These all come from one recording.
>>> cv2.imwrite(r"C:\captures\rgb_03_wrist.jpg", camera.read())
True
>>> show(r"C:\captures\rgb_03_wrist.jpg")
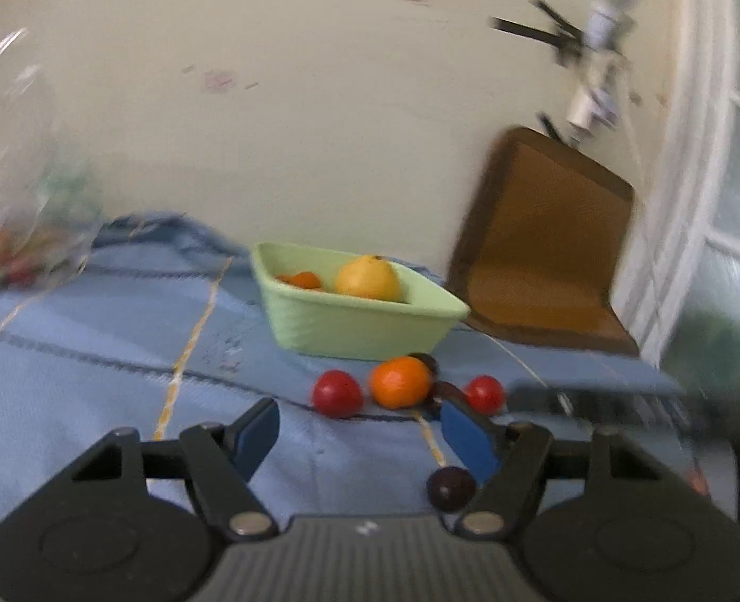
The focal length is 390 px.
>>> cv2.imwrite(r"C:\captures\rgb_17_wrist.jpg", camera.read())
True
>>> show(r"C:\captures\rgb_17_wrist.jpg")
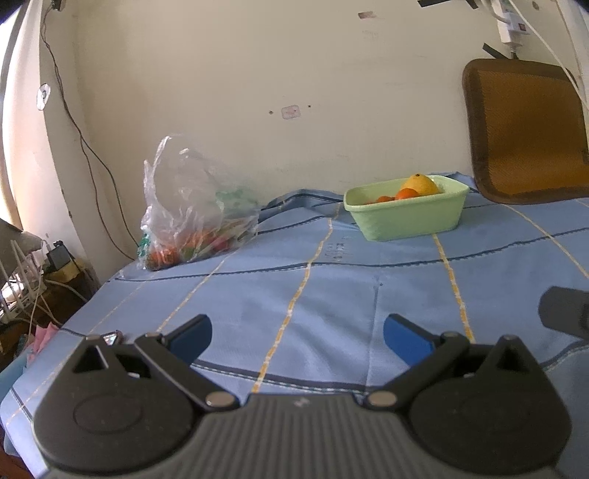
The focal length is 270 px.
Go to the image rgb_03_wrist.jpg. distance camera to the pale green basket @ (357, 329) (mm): 281
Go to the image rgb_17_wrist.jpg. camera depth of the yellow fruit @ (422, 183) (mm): 382
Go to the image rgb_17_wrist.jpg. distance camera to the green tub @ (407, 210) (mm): 309
